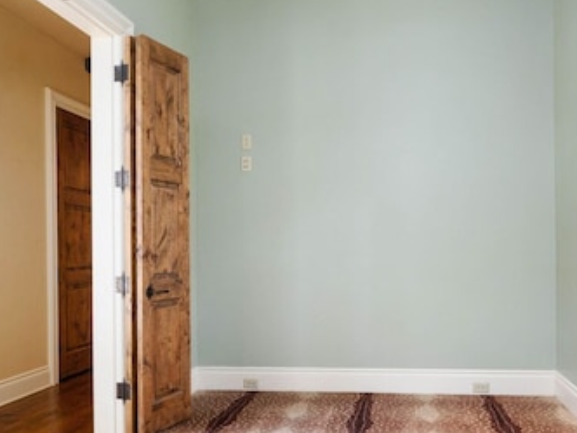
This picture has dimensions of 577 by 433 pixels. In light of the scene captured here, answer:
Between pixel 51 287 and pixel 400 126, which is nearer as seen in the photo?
pixel 400 126

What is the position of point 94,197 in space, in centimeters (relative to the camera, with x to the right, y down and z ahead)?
(-108, -10, 284)

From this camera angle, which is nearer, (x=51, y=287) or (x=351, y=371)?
(x=351, y=371)

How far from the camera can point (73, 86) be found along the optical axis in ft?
14.7

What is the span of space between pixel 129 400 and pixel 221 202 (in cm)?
156

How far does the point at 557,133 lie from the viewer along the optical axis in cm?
318

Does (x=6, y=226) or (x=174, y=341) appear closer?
(x=174, y=341)

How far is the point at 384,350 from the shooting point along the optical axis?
3406mm

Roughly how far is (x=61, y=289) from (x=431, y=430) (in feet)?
10.5

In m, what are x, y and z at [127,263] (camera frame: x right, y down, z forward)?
(-0.88, 0.27, 2.77)

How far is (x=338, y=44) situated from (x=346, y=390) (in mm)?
2530

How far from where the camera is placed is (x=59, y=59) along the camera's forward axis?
4351 millimetres

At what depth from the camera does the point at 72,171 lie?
14.6ft

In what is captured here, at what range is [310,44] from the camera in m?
3.64

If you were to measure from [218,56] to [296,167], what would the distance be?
106cm

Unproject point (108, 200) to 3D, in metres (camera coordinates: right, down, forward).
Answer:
(-0.99, -0.08, 2.79)

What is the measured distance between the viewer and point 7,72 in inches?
150

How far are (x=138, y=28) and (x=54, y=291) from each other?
2.30 meters

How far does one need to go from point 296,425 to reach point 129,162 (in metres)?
1.80

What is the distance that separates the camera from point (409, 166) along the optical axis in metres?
3.44

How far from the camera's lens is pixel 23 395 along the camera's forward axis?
372cm
